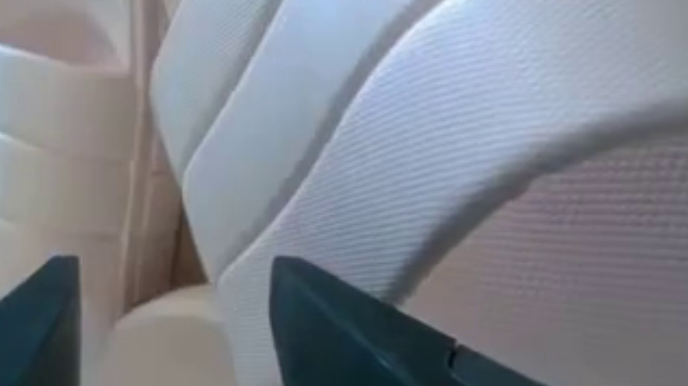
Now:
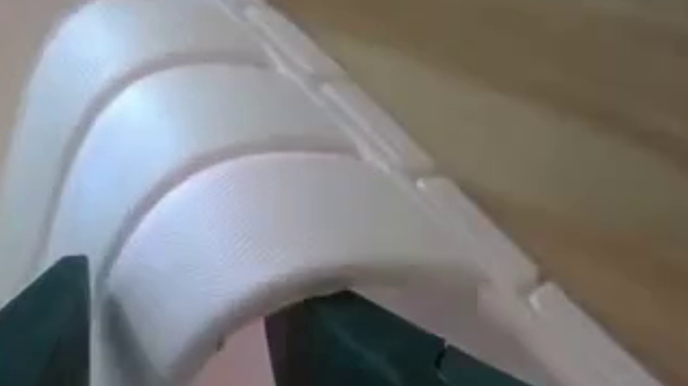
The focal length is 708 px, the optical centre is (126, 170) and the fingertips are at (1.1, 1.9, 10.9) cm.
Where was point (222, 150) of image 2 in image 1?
out of view
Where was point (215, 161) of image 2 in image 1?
out of view
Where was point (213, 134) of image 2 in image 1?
out of view
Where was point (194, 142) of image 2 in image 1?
out of view
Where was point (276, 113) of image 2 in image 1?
out of view
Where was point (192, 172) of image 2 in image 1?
out of view
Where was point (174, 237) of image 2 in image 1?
[432, 71]
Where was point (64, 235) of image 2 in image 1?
[265, 85]
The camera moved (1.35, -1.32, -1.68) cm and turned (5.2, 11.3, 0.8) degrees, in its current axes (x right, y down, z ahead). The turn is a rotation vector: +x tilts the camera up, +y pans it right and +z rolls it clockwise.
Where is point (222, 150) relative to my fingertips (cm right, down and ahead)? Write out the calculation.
Match in image 1: out of view, so can't triangulate
Estimated depth ~ 10.9 cm
Right of the camera = (x - centre x) * depth / focal length = (222 - 126) * 10.9 / 708 = 1.5 cm
Down from the camera = (y - centre y) * depth / focal length = (150 - 170) * 10.9 / 708 = -0.3 cm
Offset = (right, down, depth) - fingertips = (1.5, -0.3, 10.9) - (1.1, 1.9, 10.9) = (0.4, -2.2, 0.0) cm
Is that point where the fingertips would close? no
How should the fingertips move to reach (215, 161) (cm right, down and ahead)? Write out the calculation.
Match in image 1: out of view, so can't triangulate
Estimated depth ~ 10.7 cm
Right of the camera = (x - centre x) * depth / focal length = (215 - 126) * 10.7 / 708 = 1.3 cm
Down from the camera = (y - centre y) * depth / focal length = (161 - 170) * 10.7 / 708 = -0.1 cm
Offset = (right, down, depth) - fingertips = (1.3, -0.1, 10.7) - (1.1, 1.9, 10.9) = (0.2, -2.0, -0.2) cm
Is that point where the fingertips would close? no
